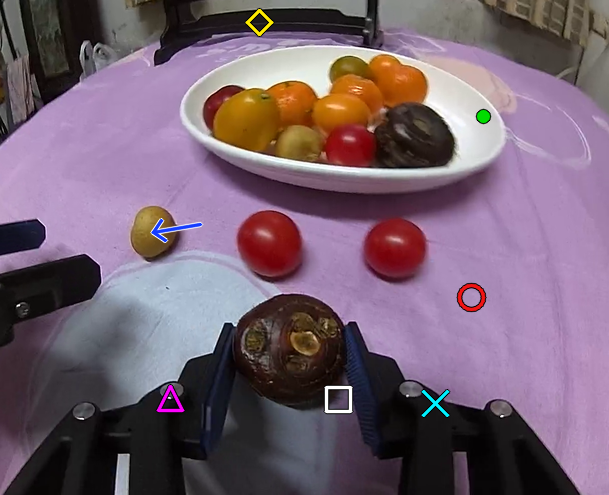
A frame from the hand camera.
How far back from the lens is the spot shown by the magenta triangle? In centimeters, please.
Approx. 6.9 centimetres.
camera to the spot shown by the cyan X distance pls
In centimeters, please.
Approx. 6.8 centimetres.
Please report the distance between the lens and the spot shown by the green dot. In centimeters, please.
Approx. 20.9 centimetres.
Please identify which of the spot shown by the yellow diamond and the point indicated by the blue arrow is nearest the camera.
The point indicated by the blue arrow.
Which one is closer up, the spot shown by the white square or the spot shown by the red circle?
The spot shown by the white square.
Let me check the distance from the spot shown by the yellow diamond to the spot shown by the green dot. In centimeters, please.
Approx. 37.6 centimetres.
